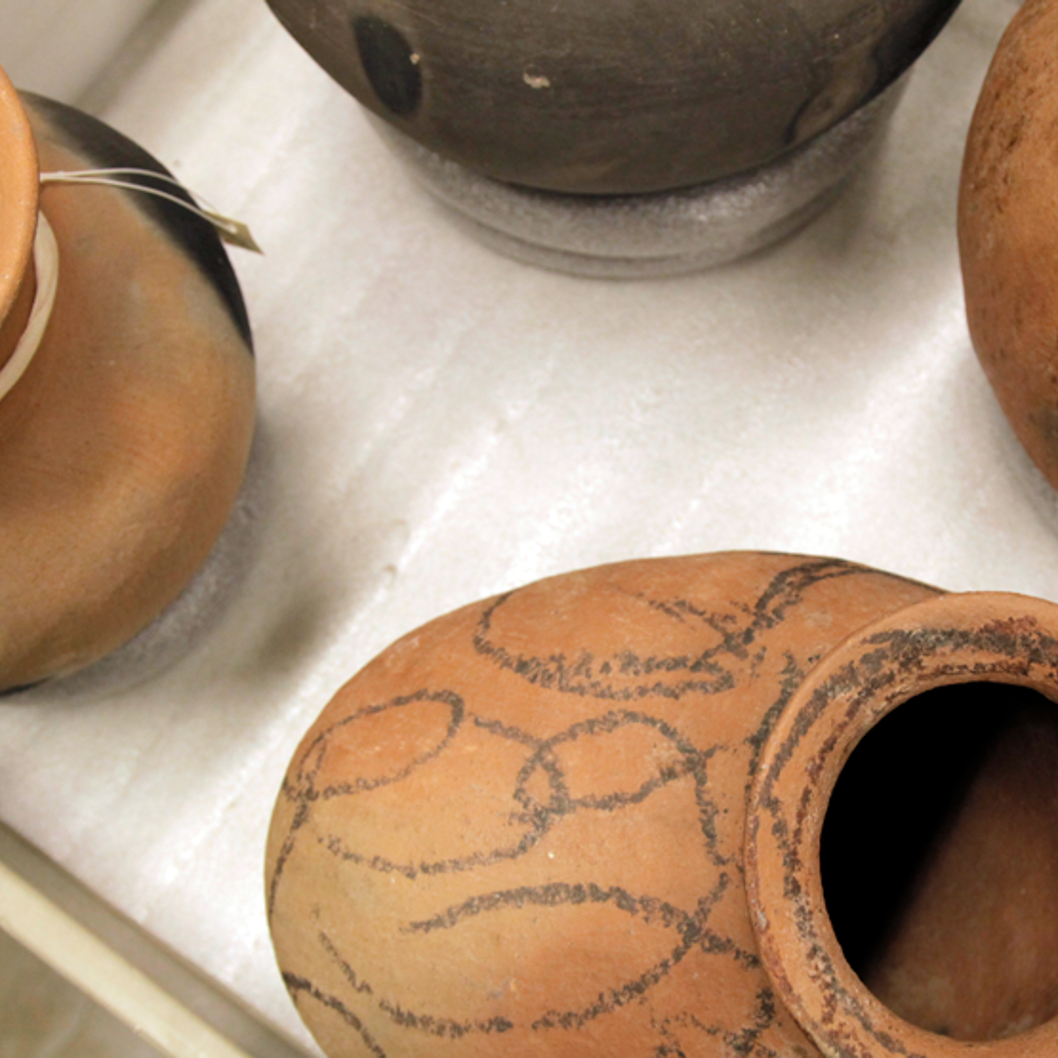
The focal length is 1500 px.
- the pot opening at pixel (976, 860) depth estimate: 355 mm
